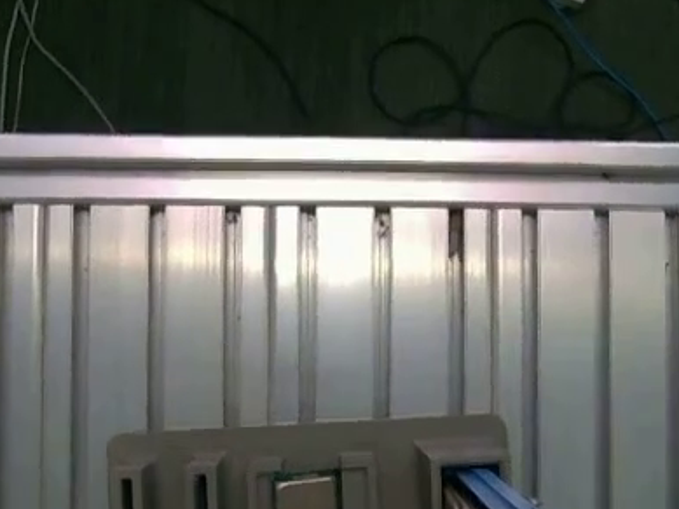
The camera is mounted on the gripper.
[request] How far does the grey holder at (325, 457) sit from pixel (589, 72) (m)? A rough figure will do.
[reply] 1.13 m
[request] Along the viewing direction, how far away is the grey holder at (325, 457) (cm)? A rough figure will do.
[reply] 35 cm
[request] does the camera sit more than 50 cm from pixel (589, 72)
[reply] Yes
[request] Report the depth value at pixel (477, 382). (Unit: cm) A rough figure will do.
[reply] 37 cm
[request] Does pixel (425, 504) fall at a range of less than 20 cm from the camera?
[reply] No
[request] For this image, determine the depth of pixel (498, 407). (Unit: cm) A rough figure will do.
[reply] 36 cm
